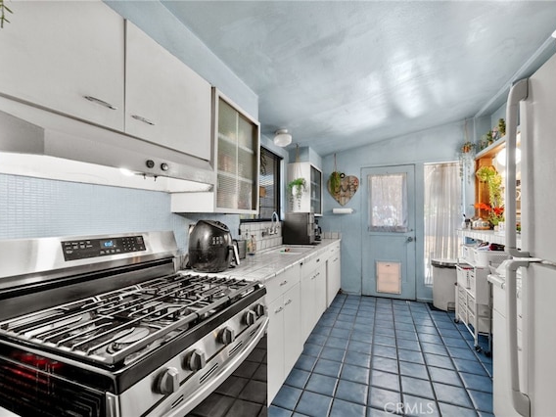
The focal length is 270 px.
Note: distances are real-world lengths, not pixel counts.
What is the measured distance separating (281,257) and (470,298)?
211cm

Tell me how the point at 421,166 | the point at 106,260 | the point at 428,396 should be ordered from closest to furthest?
the point at 106,260 < the point at 428,396 < the point at 421,166

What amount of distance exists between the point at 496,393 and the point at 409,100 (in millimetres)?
2701

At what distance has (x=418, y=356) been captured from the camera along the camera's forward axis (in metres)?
2.40

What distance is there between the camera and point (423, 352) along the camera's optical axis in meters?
2.47

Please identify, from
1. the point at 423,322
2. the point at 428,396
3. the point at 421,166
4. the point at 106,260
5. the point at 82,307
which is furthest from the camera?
the point at 421,166

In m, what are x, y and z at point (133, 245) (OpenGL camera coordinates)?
(-0.75, -0.19, -1.44)

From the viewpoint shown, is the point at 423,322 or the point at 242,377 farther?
the point at 423,322

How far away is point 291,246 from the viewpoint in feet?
11.5

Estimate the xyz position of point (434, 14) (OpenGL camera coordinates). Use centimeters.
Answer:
(99, 123, -169)

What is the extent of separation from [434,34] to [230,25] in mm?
1430

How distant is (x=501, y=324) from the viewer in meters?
1.57

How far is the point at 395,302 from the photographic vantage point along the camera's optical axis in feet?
13.1

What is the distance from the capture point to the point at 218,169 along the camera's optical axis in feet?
5.70

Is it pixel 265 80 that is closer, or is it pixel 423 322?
pixel 265 80

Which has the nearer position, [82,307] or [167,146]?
[82,307]

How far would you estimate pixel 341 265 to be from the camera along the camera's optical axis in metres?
4.56

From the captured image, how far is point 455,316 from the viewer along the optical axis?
3.25m

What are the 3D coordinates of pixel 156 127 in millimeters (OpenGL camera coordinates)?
(-548, 364, -1245)

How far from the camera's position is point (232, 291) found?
1240mm

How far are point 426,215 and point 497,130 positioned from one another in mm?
1457

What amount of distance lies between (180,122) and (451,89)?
291 cm

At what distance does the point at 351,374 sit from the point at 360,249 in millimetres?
2534
